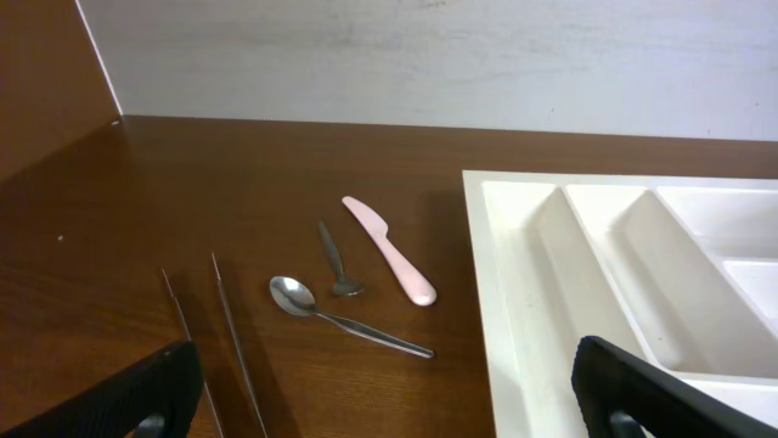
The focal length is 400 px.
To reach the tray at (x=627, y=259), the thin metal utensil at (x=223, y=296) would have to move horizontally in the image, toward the right.
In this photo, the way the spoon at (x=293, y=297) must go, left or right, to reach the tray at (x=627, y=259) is right.
